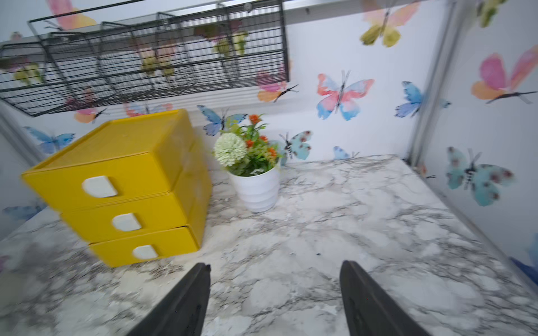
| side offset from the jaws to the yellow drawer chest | 23.2 centimetres to the left. |
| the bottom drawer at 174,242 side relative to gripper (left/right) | Left. |
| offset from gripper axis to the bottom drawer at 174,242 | 19.0 centimetres to the left and 20.0 centimetres down. |
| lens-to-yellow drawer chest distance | 29.9 centimetres. |
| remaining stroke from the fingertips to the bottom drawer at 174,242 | 20.5 centimetres. |
